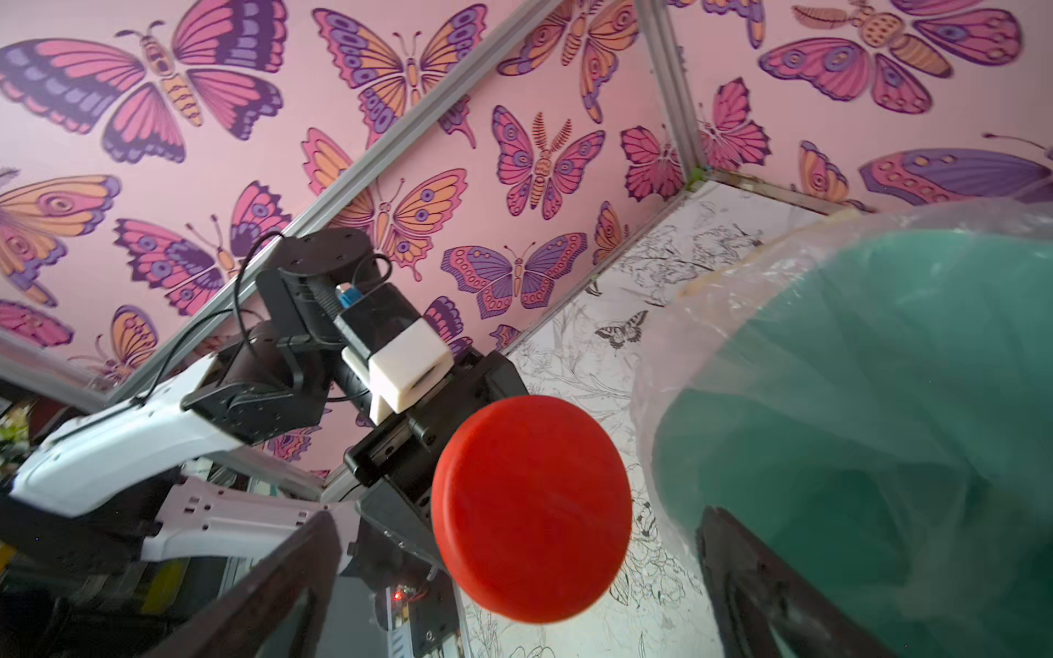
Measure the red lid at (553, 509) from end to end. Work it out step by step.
True size ~ 6.3 cm
Endpoints: (432, 509), (631, 509)
Apparent size = 631 - 432 = 199 px
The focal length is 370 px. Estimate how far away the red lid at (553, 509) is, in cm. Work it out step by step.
Distance = focal length * true size / apparent size = 370 * 6.3 / 199 = 11.7 cm
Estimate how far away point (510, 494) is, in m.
0.109
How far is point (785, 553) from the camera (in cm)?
34.3
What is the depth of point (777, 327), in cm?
22.2
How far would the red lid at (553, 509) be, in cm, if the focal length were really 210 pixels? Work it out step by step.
Distance = focal length * true size / apparent size = 210 * 6.3 / 199 = 6.6 cm
